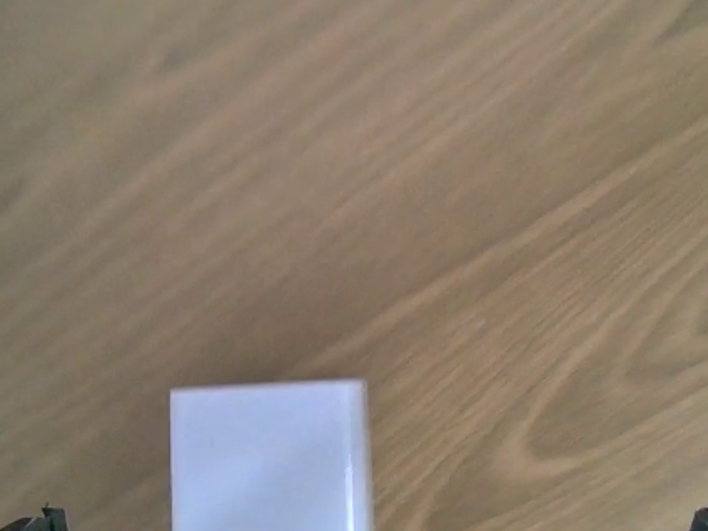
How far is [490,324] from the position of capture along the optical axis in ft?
0.612

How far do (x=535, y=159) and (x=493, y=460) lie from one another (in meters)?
0.088

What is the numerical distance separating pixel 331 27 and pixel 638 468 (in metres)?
0.160

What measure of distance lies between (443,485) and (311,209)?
0.089 metres

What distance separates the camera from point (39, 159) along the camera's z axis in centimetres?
21.5

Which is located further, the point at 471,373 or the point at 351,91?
the point at 351,91

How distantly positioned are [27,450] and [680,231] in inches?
7.98

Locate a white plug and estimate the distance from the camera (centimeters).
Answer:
(273, 486), 15.6 centimeters

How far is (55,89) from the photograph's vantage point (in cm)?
22.0

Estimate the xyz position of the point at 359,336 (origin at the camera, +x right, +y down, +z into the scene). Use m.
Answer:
(0.002, 0.021, 0.190)

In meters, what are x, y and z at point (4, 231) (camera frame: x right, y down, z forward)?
(-0.111, -0.011, 0.211)

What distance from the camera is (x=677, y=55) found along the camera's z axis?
0.198 m

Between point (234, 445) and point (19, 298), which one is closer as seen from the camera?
point (234, 445)

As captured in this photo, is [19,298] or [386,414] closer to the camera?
[386,414]

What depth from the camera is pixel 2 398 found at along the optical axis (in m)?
0.199

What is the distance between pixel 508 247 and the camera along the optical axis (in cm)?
19.1

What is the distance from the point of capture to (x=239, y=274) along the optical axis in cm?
19.8

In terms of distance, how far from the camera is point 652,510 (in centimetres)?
17.0
